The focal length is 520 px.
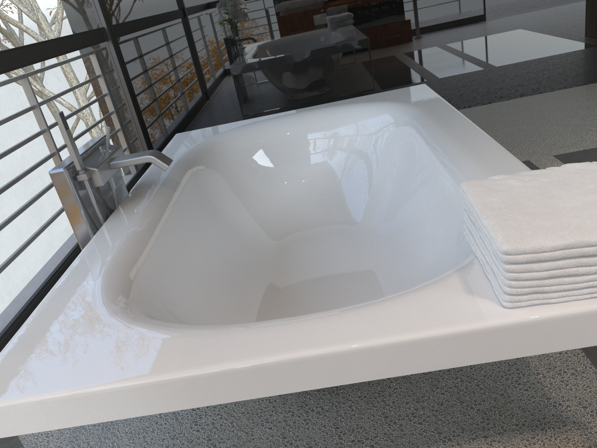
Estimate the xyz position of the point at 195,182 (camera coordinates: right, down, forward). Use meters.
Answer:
(-0.44, -0.15, 2.19)

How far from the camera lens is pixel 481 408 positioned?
136 centimetres

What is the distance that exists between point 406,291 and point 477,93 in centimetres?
317

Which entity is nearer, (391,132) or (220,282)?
(220,282)

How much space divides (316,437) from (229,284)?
703mm

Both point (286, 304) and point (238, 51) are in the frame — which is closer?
point (286, 304)

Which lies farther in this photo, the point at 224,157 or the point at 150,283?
the point at 224,157

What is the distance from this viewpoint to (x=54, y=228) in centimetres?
348

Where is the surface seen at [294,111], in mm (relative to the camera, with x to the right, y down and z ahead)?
(-22, -550, 2655)

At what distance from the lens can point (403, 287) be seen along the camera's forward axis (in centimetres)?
178

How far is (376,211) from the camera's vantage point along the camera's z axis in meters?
2.33

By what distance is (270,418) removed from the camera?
1.48m

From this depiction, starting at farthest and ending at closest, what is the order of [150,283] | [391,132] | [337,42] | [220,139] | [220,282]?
[337,42]
[220,139]
[391,132]
[220,282]
[150,283]

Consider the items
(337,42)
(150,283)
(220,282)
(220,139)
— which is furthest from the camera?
(337,42)

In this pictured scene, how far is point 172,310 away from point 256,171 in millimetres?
1157

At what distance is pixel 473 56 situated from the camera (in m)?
3.71

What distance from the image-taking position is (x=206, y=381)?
37.2 inches

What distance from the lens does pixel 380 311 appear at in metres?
0.99

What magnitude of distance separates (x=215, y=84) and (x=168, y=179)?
76.3 inches

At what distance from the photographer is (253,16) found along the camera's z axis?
360cm

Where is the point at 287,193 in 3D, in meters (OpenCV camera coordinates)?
(-0.06, -0.13, 2.57)

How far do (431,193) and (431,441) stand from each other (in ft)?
2.66

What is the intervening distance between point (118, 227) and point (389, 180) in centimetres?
120
